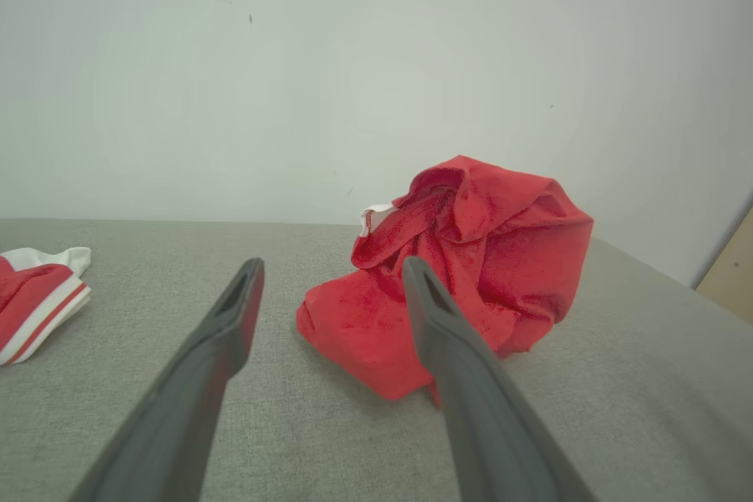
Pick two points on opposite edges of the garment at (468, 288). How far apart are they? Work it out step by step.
Actual span ≈ 15.9 cm
Opposite edges: (363, 213), (538, 338)
Span in pixels = √((538 - 363)² + (338 - 213)²) = 215 px
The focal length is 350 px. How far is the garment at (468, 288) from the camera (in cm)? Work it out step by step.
Depth = focal length · actual span / span in pixels = 350 · 15.9 / 215 = 25.9 cm
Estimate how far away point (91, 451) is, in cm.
17.9
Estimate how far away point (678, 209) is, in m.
0.910
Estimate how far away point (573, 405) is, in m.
0.256
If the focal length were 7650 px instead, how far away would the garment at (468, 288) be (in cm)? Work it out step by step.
Depth = focal length · actual span / span in pixels = 7650 · 15.9 / 215 = 565.7 cm
